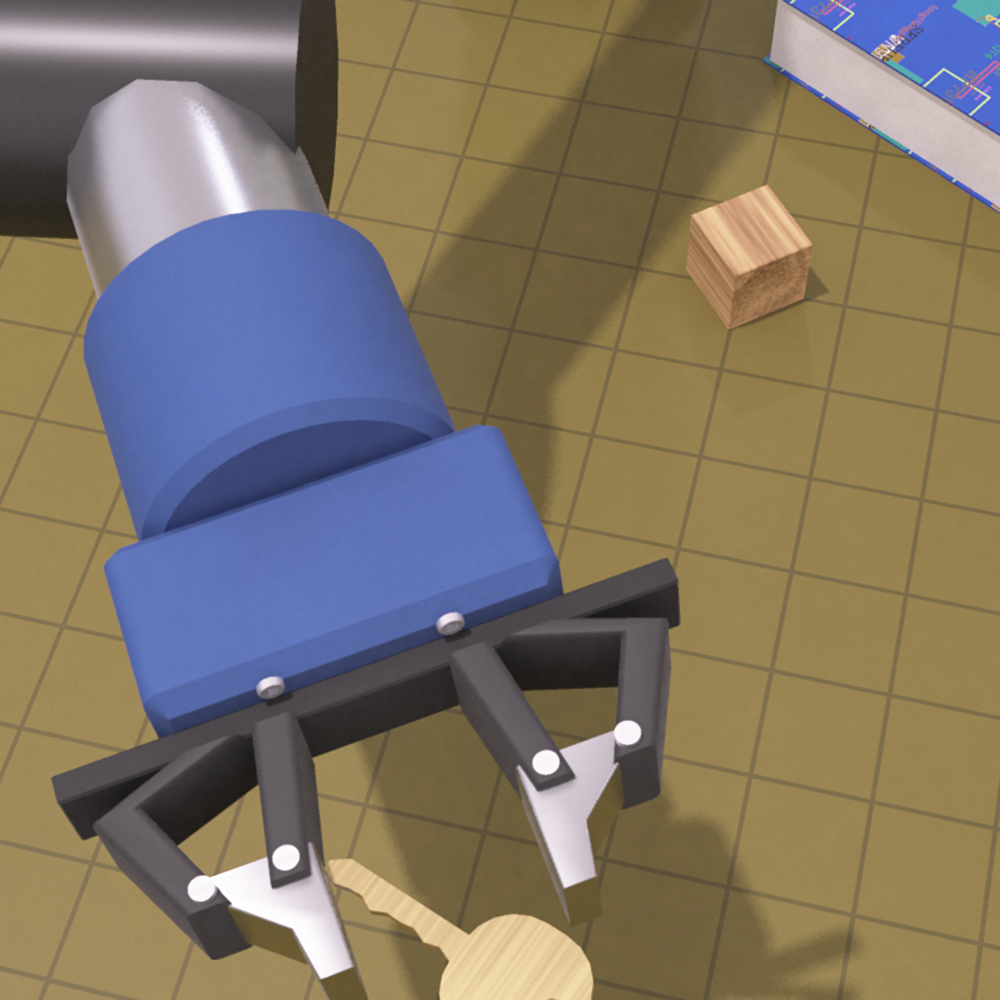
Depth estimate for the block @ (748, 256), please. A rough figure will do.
63 centimeters from the camera.
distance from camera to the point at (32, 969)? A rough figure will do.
Around 54 centimeters.
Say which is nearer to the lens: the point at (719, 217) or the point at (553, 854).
The point at (553, 854) is in front.
